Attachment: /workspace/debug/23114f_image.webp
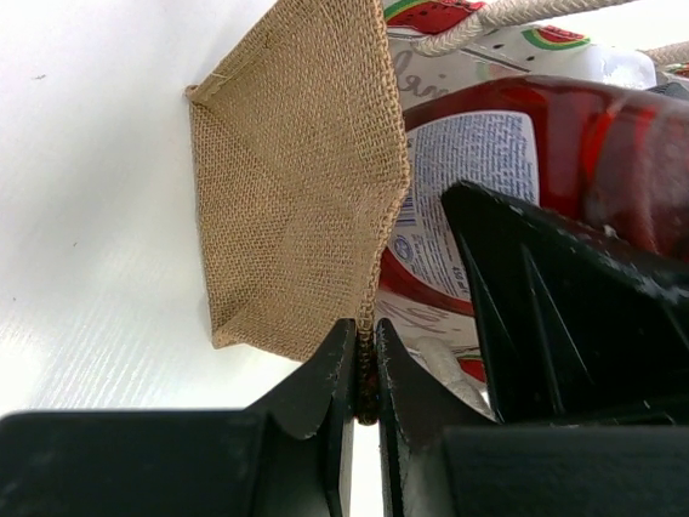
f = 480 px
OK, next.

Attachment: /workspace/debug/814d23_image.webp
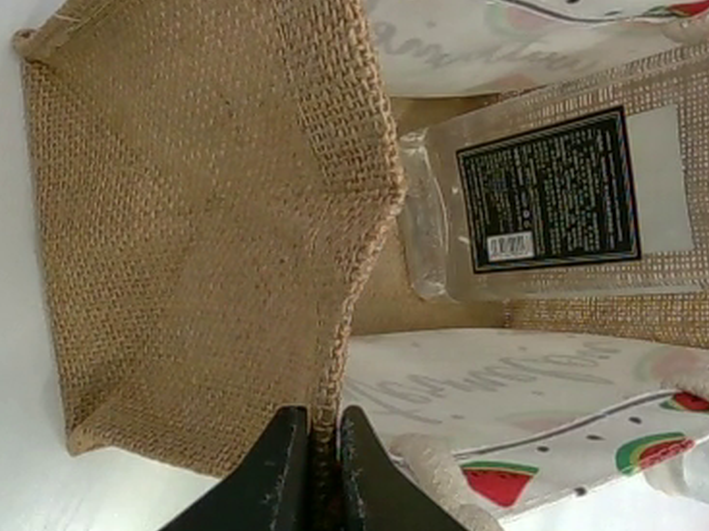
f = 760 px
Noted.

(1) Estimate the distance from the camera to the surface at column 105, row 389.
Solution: About 234 millimetres.
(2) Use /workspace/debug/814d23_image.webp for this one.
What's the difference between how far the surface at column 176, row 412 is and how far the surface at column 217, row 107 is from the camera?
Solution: By about 27 millimetres.
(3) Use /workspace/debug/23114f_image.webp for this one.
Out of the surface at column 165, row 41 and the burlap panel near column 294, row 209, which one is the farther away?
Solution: The surface at column 165, row 41.
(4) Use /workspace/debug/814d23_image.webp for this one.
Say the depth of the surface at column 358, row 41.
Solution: About 135 millimetres from the camera.
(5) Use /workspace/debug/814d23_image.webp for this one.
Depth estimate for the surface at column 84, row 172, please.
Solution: Depth: 232 millimetres.
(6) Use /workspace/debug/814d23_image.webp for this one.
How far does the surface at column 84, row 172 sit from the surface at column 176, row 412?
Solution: It's about 83 millimetres.
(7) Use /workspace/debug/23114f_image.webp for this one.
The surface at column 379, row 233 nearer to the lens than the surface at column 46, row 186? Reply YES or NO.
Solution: YES.
